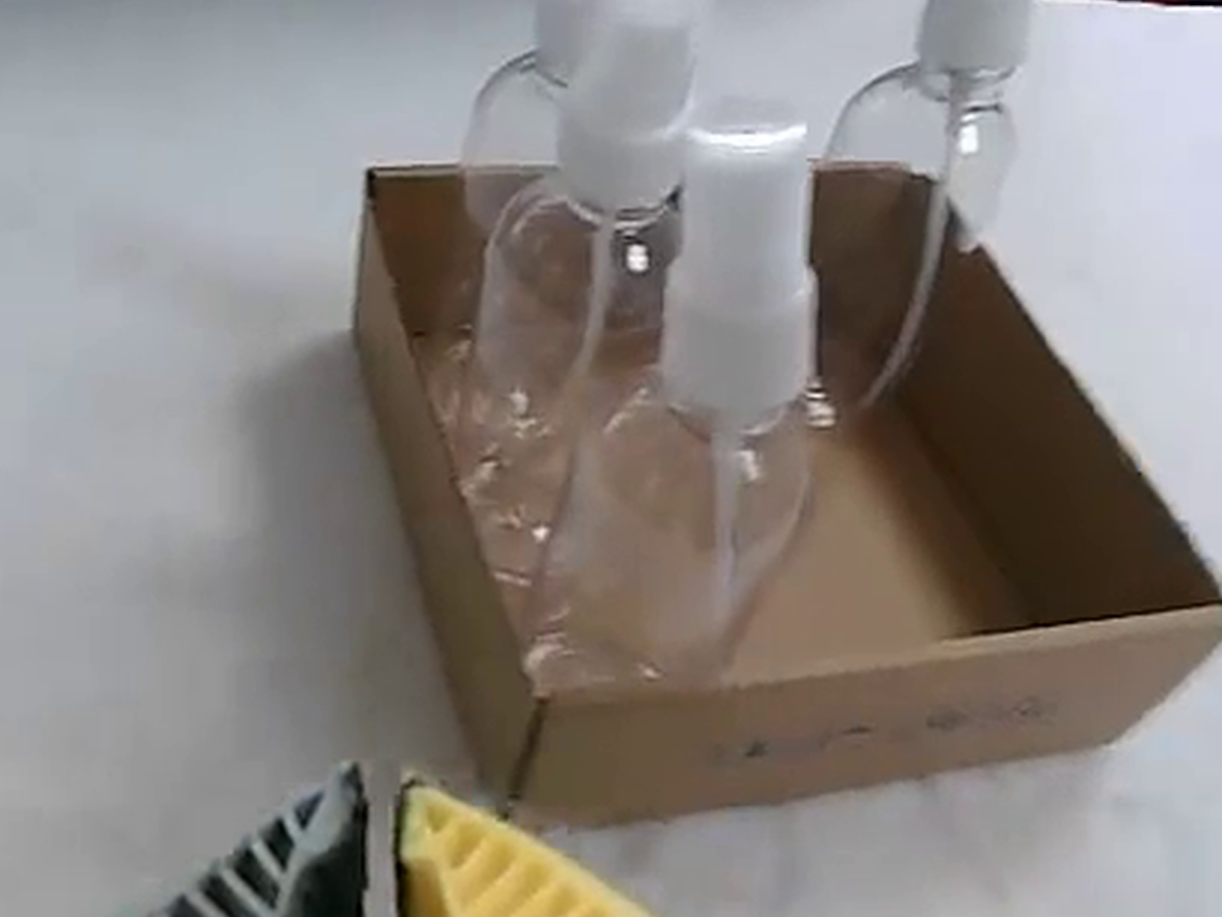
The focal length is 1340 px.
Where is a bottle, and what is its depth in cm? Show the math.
Location: (927, 123)
Edge pixels: (852, 102), (1007, 164)
Span in pixels = sqrt((1007 - 852)^2 + (164 - 102)^2) = 167 px
Real span: about 3.9 cm
Depth = focal length * real span / span in pixels = 1340 * 3.9 / 167 = 31.3 cm
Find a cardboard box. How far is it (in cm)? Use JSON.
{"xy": [993, 595], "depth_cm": 33.3}
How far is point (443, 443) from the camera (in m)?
0.267
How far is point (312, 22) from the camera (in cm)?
44.3
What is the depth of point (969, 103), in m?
0.297
